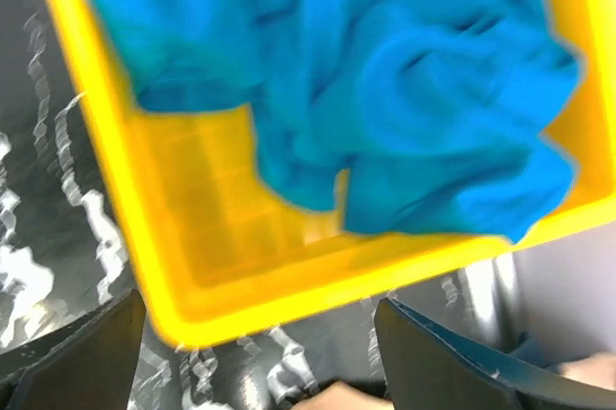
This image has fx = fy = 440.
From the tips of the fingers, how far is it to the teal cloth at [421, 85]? 125 millimetres
